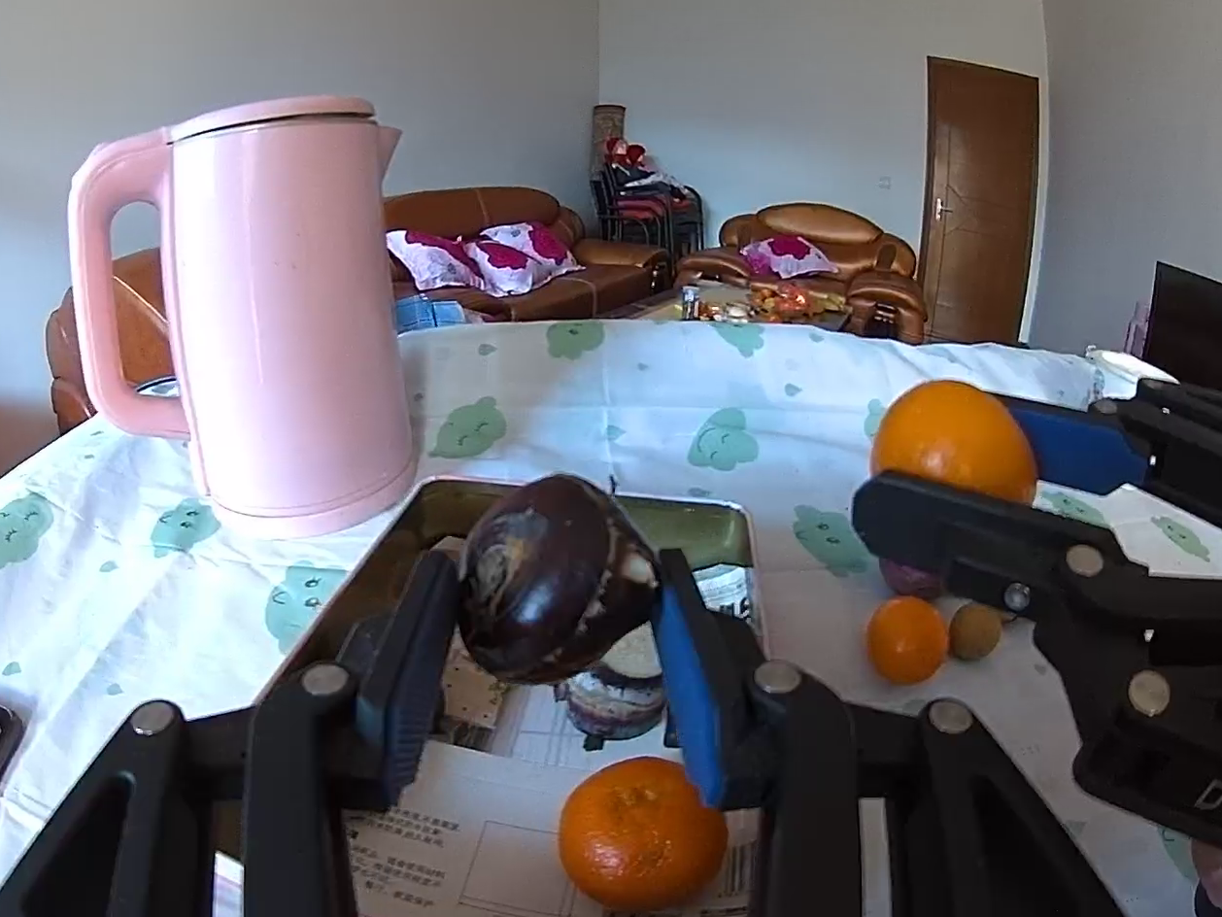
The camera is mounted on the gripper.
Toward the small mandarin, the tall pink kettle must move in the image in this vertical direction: down.
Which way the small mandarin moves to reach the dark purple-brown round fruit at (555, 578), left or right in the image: left.
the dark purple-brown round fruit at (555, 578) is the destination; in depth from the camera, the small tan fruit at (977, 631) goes closer
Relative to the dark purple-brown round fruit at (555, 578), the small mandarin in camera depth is farther.
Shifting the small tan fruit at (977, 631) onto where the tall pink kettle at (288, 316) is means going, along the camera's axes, 317 millimetres left, 144 millimetres up and 78 millimetres forward.
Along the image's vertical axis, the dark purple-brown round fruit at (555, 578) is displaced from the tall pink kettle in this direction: down.
